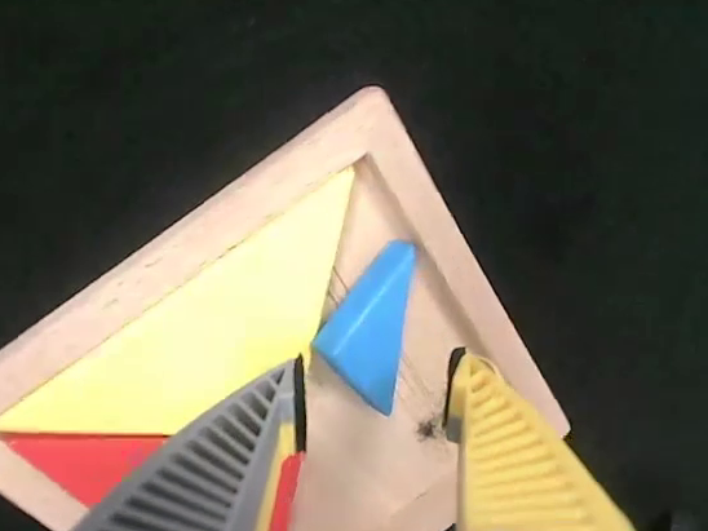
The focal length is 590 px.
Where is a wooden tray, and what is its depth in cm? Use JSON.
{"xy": [376, 495], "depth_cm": 17.8}
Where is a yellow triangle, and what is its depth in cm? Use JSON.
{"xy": [247, 314], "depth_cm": 14.5}
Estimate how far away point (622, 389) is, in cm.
19.6
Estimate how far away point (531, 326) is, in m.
0.177
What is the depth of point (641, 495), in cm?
21.6
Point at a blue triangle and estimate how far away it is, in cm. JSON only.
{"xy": [358, 341], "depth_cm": 14.8}
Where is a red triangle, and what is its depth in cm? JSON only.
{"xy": [88, 464], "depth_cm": 14.5}
